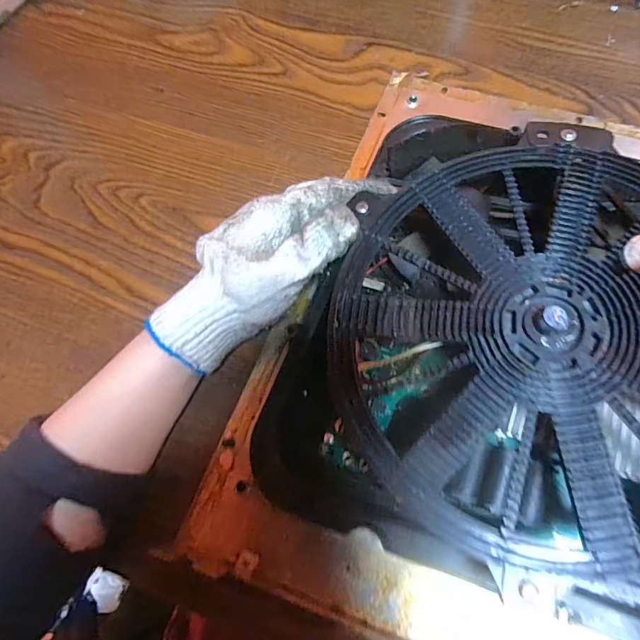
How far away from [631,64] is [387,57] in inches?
8.34

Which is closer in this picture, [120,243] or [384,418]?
[384,418]

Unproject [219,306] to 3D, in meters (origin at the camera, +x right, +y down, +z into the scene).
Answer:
(-0.055, -0.008, 0.278)

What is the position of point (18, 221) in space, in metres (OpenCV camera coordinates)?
(-0.226, -0.076, 0.389)

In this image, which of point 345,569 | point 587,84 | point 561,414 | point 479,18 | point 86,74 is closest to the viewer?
point 561,414

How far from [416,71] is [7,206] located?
1.150ft

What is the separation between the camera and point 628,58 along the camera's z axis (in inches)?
13.77

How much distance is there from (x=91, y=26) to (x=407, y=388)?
45.7 cm

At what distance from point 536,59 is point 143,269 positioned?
1.221ft

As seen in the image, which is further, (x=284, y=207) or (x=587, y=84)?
(x=587, y=84)

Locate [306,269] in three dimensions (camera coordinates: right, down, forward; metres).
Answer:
(-0.005, -0.029, 0.268)

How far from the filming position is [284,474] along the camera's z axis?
26.8 cm

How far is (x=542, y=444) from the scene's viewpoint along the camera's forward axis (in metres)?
0.230

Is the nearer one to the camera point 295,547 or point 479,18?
point 295,547

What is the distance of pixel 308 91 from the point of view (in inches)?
15.61

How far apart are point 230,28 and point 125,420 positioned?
37.1 centimetres

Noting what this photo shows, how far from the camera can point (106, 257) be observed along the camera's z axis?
370 millimetres

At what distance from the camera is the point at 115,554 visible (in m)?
0.300

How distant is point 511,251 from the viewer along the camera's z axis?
240 millimetres

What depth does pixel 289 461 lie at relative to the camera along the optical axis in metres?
0.272

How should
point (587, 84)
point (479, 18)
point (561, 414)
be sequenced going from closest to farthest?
1. point (561, 414)
2. point (587, 84)
3. point (479, 18)

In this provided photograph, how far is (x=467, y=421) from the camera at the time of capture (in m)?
0.215

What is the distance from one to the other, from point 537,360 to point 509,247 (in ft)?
0.220
